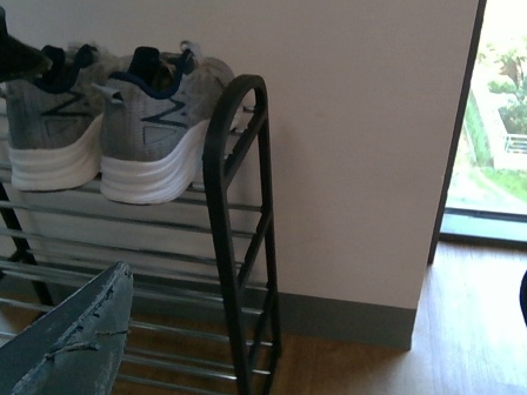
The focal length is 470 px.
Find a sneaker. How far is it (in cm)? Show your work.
Pixel: (54, 111)
Opposite edges: (63, 49), (63, 188)
Apparent size = 188 - 49 = 139 px
Actual size ≈ 12.6 cm
Distance = focal length * actual size / apparent size = 470 * 12.6 / 139 = 42.6 cm
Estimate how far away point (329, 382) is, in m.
0.832
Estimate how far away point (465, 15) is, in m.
0.524
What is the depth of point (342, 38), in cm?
55.6
